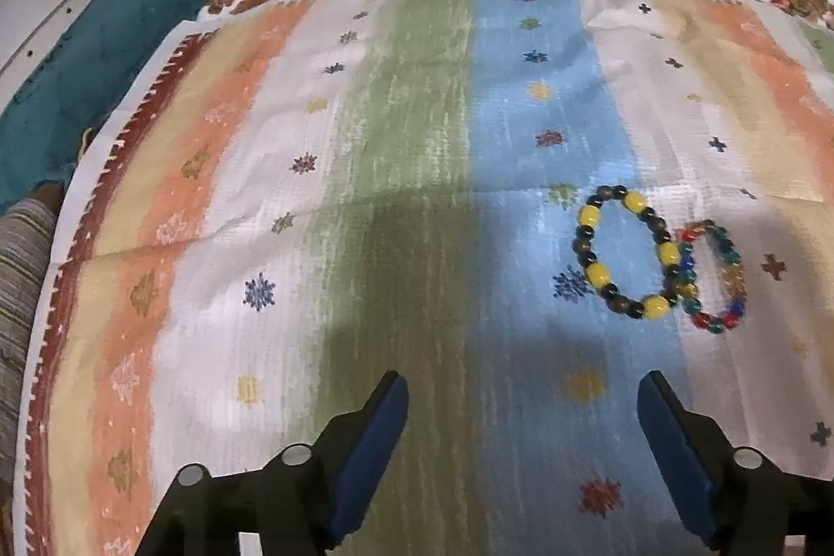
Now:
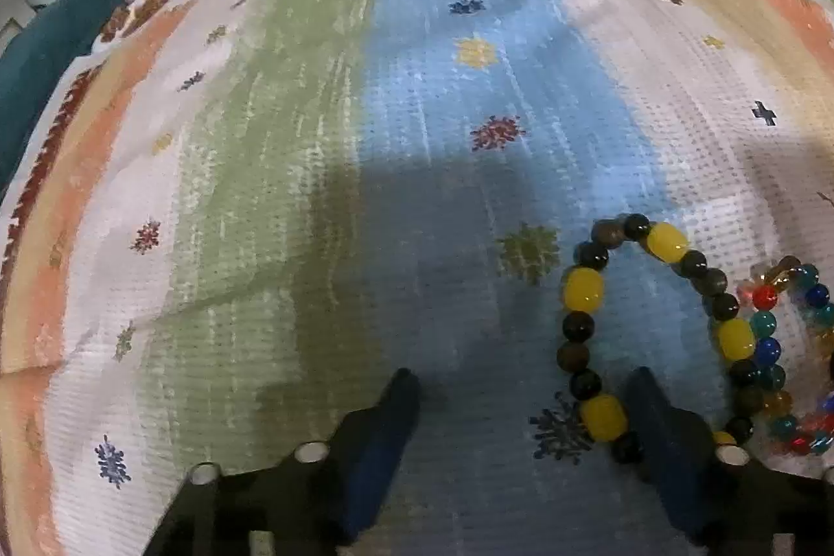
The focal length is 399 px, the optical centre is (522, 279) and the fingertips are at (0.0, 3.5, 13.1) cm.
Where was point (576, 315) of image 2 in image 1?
[584, 227]
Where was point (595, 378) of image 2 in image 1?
[592, 256]
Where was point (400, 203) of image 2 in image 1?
[493, 167]
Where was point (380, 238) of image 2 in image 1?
[482, 182]
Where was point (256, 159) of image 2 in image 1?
[400, 129]
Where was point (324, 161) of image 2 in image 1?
[447, 139]
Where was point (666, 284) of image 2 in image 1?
[632, 222]
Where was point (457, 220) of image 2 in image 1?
[526, 176]
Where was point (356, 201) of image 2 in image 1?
[466, 162]
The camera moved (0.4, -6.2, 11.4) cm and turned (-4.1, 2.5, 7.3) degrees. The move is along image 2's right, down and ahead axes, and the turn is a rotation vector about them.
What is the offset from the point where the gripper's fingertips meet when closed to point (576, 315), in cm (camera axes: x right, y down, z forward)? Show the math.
In image 1: (584, 227)
Lens distortion: small
With the camera's turn undone = (584, 227) rotated by (4.1, -2.5, -7.3) degrees = (558, 192)
Disparity in y = 192 - 315 = -123 px
Pixels from centre = 192 - 279 = -87 px
Depth = (focal length * move down - pixels from centre * move ahead) / disparity = (399 * (-6.2) - (-87) * 11.4) / (-123) = (-2473.8 - (-991.8)) / (-123) = -1482 / (-123) = 12.0 cm
Right of the camera = (x - centre x) * depth / focal length = (576 - 522) * 12.0 / 399 = 1.6 cm
Down from the camera = (y - centre y) * depth / focal length = (315 - 279) * 12.0 / 399 = 1.1 cm
From the fingertips = (right, down, depth) - fingertips = (1.6, 1.1, 12.0) - (0.0, 3.5, 13.1) = (1.6, -2.4, -1.1) cm
Is that point where the fingertips would close? no
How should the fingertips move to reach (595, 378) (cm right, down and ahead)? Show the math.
In image 1: (592, 256)
Lens distortion: small
With the camera's turn undone = (592, 256) rotated by (4.1, -2.5, -7.3) degrees = (569, 220)
Disparity in y = 220 - 378 = -158 px
Pixels from centre = 220 - 279 = -59 px
Depth = (focal length * move down - pixels from centre * move ahead) / disparity = (399 * (-6.2) - (-59) * 11.4) / (-158) = (-2473.8 - (-672.6)) / (-158) = -1801.2 / (-158) = 11.4 cm
Right of the camera = (x - centre x) * depth / focal length = (595 - 522) * 11.4 / 399 = 2.1 cm
Down from the camera = (y - centre y) * depth / focal length = (378 - 279) * 11.4 / 399 = 2.8 cm
From the fingertips = (right, down, depth) - fingertips = (2.1, 2.8, 11.4) - (0.0, 3.5, 13.1) = (2.1, -0.7, -1.7) cm
Is that point where the fingertips would close? maybe
